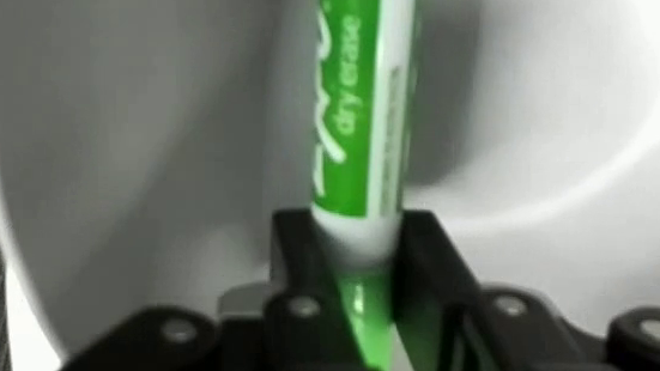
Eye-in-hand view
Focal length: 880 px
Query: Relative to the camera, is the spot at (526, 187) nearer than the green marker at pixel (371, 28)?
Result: No.
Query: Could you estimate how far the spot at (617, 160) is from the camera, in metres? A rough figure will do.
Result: 0.20 m.
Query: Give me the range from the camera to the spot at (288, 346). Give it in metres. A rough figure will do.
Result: 0.12 m.
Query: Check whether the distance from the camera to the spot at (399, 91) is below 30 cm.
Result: Yes.
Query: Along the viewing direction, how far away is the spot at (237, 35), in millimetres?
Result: 171 mm.
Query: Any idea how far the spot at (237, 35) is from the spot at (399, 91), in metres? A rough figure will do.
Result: 0.04 m.
